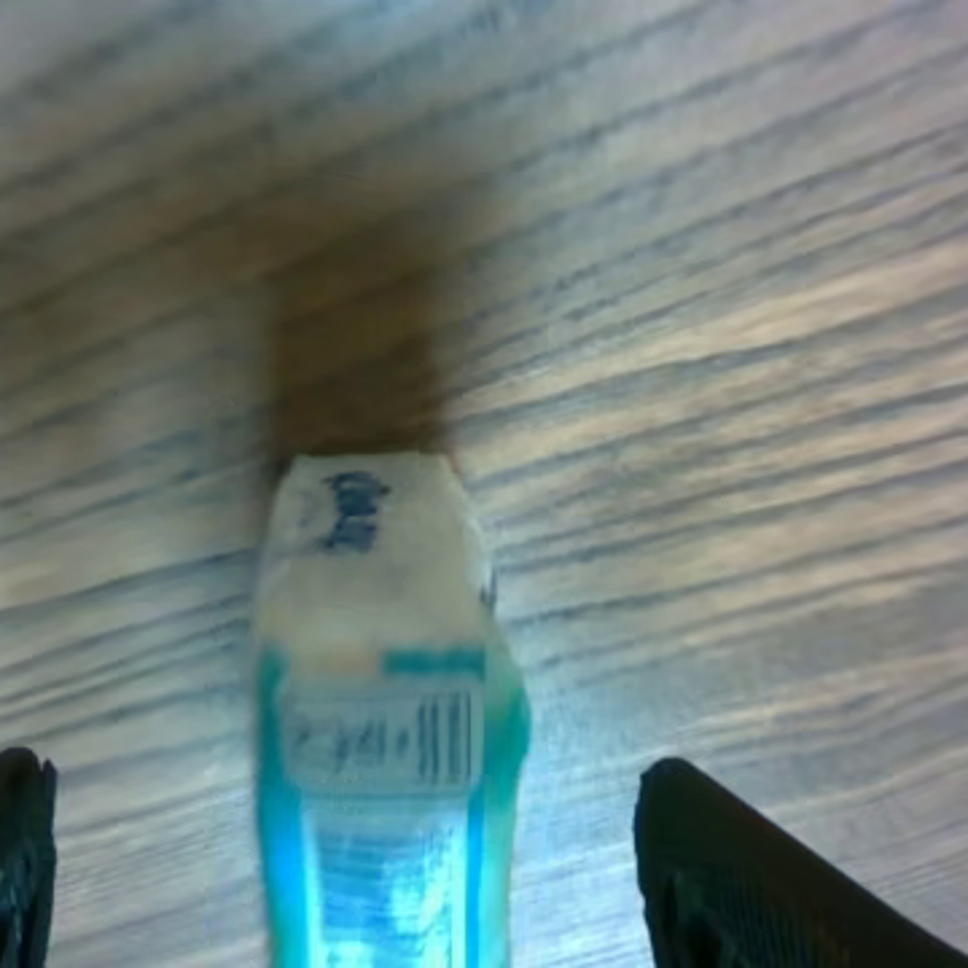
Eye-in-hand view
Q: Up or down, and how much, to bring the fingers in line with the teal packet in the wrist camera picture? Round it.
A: Up: 0.02 metres
